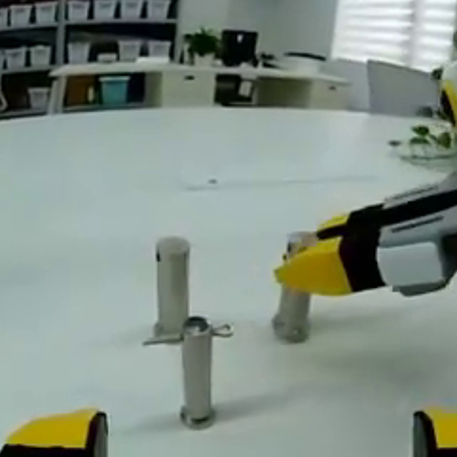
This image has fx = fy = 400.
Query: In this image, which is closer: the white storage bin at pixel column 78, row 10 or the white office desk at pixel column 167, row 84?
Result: The white office desk is closest.
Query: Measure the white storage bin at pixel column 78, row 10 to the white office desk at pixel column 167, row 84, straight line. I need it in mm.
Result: They're about 2704 mm apart.
